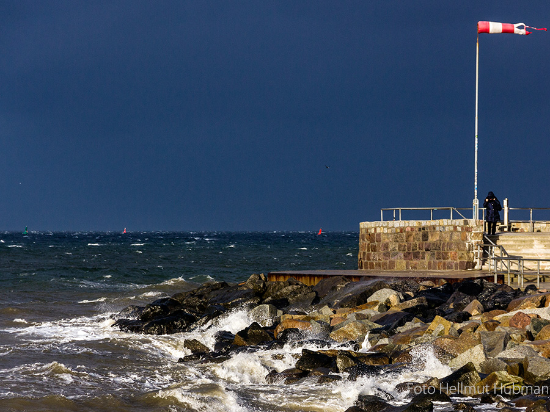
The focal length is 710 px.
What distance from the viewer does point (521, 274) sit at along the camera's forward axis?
15.1 m

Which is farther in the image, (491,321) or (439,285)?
(439,285)

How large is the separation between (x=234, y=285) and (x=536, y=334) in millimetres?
12131

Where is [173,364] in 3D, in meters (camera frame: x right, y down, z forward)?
(-1.75, 2.73, 12.23)

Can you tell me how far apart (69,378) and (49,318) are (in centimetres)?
871

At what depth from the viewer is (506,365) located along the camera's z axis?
8.94 meters

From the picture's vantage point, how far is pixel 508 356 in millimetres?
9328

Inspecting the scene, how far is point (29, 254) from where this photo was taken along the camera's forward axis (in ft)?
177

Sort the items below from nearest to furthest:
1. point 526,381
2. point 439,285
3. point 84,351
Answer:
1. point 526,381
2. point 84,351
3. point 439,285

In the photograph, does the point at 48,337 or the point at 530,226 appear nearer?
the point at 48,337

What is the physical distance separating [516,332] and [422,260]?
9.34m

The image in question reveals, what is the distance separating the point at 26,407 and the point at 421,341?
587cm

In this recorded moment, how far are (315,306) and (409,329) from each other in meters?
4.28

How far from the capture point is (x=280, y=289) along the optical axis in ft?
60.8

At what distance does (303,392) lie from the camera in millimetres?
9453

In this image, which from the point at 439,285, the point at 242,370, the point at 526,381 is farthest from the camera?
the point at 439,285

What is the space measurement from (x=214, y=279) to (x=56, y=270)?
10.0 m

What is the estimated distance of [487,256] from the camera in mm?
18863

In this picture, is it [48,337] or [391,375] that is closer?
[391,375]

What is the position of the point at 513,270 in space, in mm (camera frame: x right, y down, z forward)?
(5752, 1567, 16830)

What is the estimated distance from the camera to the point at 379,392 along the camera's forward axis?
888cm

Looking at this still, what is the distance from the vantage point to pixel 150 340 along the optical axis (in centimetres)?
1488

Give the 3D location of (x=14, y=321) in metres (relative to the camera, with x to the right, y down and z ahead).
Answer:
(-6.62, 2.95, 18.26)
